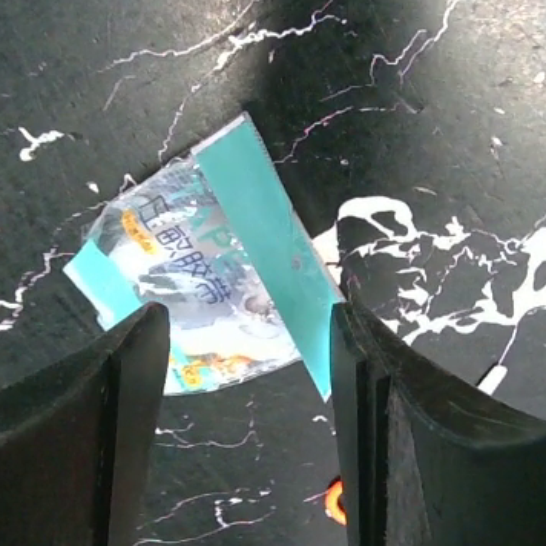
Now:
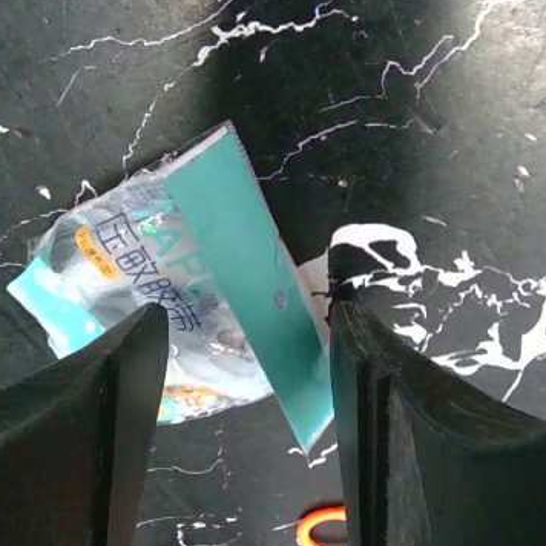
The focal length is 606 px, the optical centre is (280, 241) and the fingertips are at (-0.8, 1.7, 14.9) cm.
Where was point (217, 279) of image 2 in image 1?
[243, 250]
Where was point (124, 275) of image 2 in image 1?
[163, 249]
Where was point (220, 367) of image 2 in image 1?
[249, 333]
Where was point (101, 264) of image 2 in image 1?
[144, 242]
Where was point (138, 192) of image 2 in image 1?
[172, 178]
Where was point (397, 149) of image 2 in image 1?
[388, 129]
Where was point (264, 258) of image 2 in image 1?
[282, 232]
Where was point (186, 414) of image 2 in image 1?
[220, 383]
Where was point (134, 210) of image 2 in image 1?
[169, 193]
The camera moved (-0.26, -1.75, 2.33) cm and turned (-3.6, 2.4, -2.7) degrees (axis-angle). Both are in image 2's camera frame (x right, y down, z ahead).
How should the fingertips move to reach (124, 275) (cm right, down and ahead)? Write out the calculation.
Same point in image 1: (163, 249)
Lens distortion: small
Without the rotation = (163, 249) rotated by (3.6, -2.4, 2.7) degrees = (137, 205)
Parallax in y = 205 - 275 = -70 px
Pixels from centre = 205 - 241 = -36 px
Depth = (focal length · move down - pixels from centre · move ahead) / parallax = (606 · (-1.75) - (-36) · 2.33) / (-70) = (-1060.5 - (-83.88)) / (-70) = -976.62 / (-70) = 14.0 cm
Right of the camera = (x - centre x) · depth / focal length = (124 - 280) · 14.0 / 606 = -3.6 cm
Down from the camera = (y - centre y) · depth / focal length = (275 - 241) · 14.0 / 606 = 0.8 cm
Offset = (right, down, depth) - fingertips = (-3.6, 0.8, 14.0) - (-0.8, 1.7, 14.9) = (-2.8, -0.9, -0.9) cm
Is that point where the fingertips would close? maybe
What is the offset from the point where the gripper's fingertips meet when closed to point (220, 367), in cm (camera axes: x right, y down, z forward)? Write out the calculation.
Same point in image 1: (249, 333)
Lens distortion: small
Without the rotation = (249, 333) rotated by (3.6, -2.4, 2.7) degrees = (220, 292)
Parallax in y = 292 - 367 = -75 px
Pixels from centre = 292 - 241 = 51 px
Depth = (focal length · move down - pixels from centre · move ahead) / parallax = (606 · (-1.75) - 51 · 2.33) / (-75) = (-1060.5 - 118.83) / (-75) = -1179.33 / (-75) = 15.7 cm
Right of the camera = (x - centre x) · depth / focal length = (220 - 280) · 15.7 / 606 = -1.6 cm
Down from the camera = (y - centre y) · depth / focal length = (367 - 241) · 15.7 / 606 = 3.3 cm
Offset = (right, down, depth) - fingertips = (-1.6, 3.3, 15.7) - (-0.8, 1.7, 14.9) = (-0.8, 1.6, 0.8) cm
Is that point where the fingertips would close? maybe
